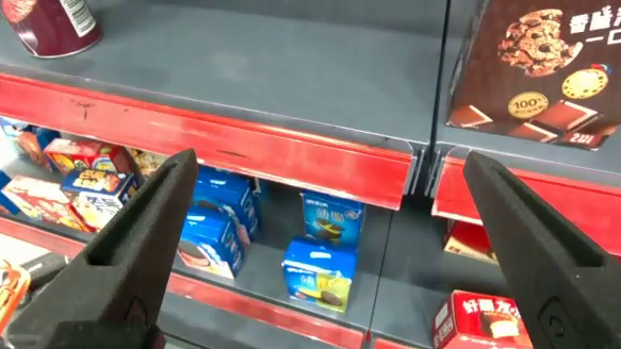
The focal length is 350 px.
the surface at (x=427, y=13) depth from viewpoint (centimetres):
32.7
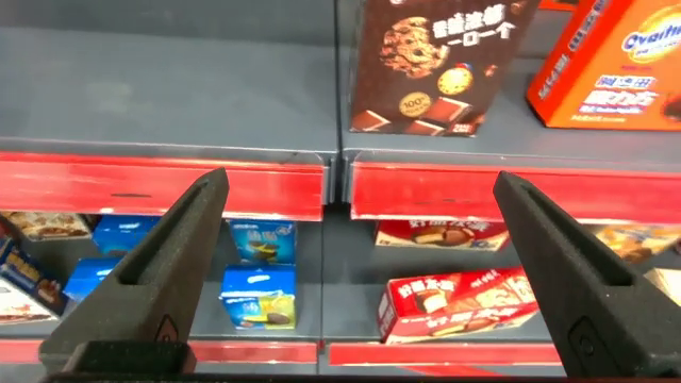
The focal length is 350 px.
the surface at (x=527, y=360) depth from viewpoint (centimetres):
61.9
